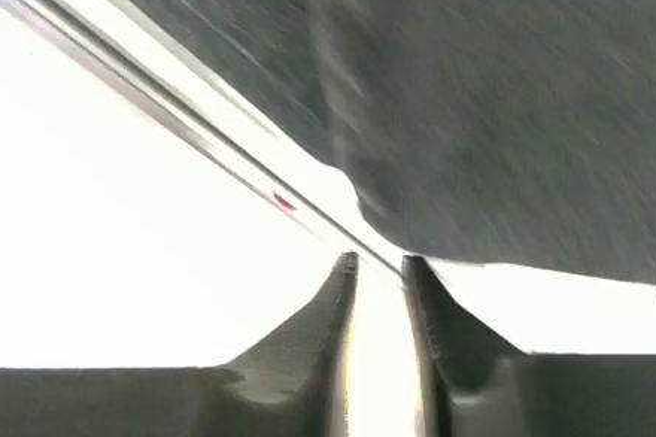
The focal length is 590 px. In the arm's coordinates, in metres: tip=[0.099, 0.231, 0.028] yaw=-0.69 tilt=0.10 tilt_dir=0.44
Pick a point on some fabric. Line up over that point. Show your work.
Fabric: pixel (562, 36)
Spot straight below the gripper: (372, 160)
Gap right in the image ≈ 0.051 m
Gap up in the image ≈ 0.041 m
Image right, in the arm's axes = (cos(yaw), sin(yaw)) = (cos(-0.69), sin(-0.69)) = (0.771, -0.637)
Image up, in the arm's axes = (-sin(yaw), cos(yaw)) = (0.637, 0.771)
Move = gap right · image right + gap up · image up = 0.051 · (0.771, -0.637) + 0.041 · (0.637, 0.771) = (0.065, -0.001) m
Target = tip + move = (0.099, 0.231) + (0.065, -0.001) = (0.164, 0.230) m
Distance to move = √(0.065² + (-0.001)²) = 0.065 m
Lined up to begin with (within 0.02 m)? 0.065 ≥ 0.02, so no
